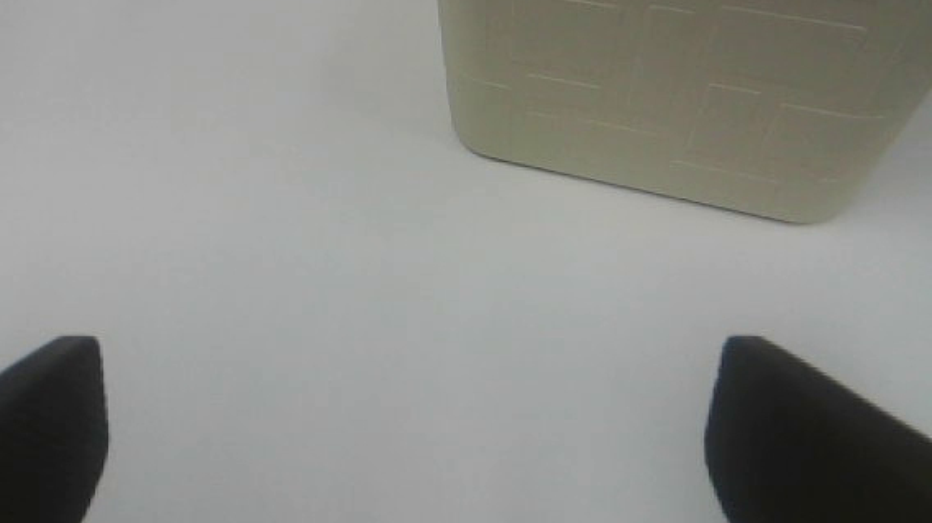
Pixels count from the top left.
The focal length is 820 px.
Operator: Is the beige basket near (670, 30) right of the gripper or left of it?
Robot: right
Operator: what's the forward distance to the beige basket near (670, 30) from the fingertips along the gripper's axis
Roughly is fine.
Robot: 24 cm
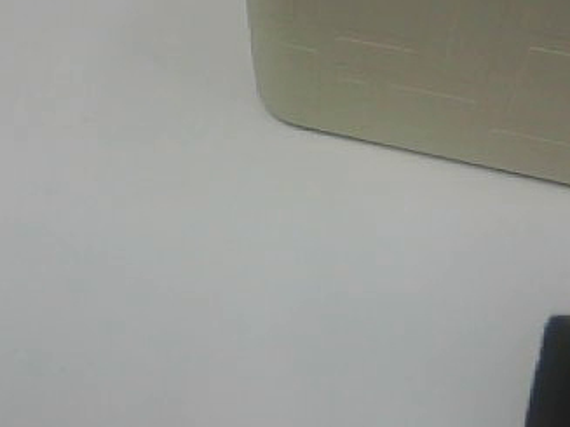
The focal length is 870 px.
Operator: Is the beige basket near (471, 25) right of the gripper or left of it?
Robot: right
Operator: what's the forward distance to the beige basket near (471, 25) from the fingertips along the gripper's axis
Roughly is fine.
Robot: 26 cm
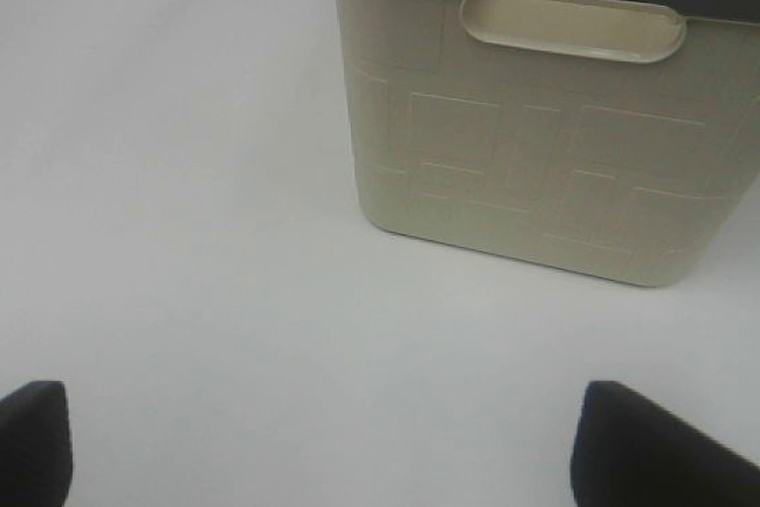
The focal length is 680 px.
Operator: Is the beige basket near (527, 139) right of the gripper or left of it?
Robot: right
Operator: what's the forward distance to the beige basket near (527, 139) from the fingertips along the gripper's axis
Roughly is fine.
Robot: 25 cm
